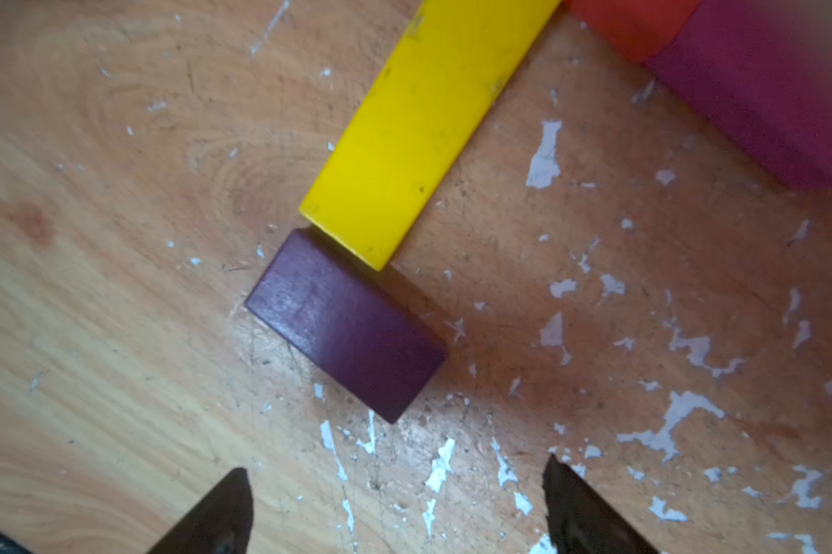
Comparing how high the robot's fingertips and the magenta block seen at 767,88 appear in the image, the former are lower.
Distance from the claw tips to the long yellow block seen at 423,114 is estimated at 97 millimeters.
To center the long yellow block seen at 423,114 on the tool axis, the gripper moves 6 millimeters right and 84 millimeters up.
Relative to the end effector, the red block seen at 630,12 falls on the right.
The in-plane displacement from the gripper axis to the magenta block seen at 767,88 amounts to 97 millimeters right and 90 millimeters up.
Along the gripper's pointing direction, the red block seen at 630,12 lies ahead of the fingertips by 51 millimeters.
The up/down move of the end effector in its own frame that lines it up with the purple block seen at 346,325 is 29 millimeters up.
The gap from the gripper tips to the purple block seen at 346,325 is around 45 millimeters.
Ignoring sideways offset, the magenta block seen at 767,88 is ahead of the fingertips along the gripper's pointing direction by 43 millimeters.
